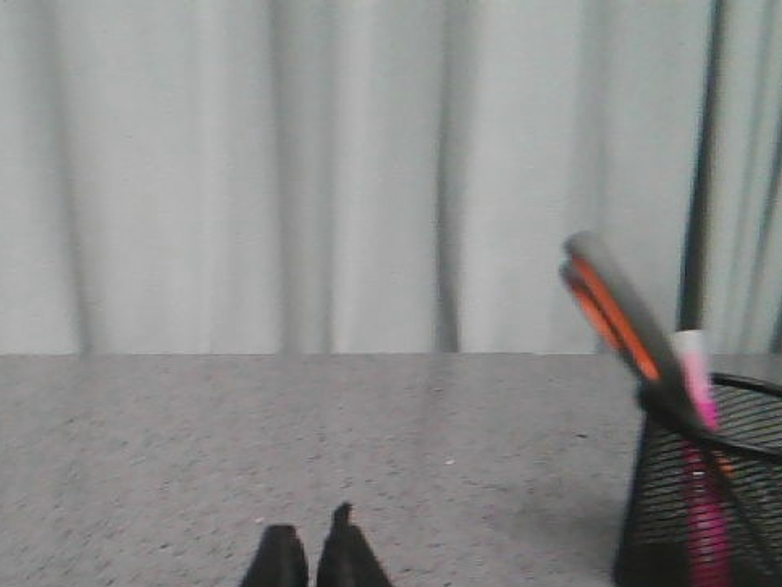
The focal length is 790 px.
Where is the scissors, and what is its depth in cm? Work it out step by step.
Pixel: (606, 295)
Edges: (567, 239), (696, 426)
Apparent span = sqrt((696 - 567)**2 + (426 - 239)**2) = 227 px
Real span ~ 9.0 cm
Depth = focal length * real span / apparent span = 790 * 9.0 / 227 = 31.3 cm
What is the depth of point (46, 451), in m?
0.464
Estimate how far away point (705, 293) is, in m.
0.739
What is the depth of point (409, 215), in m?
0.633
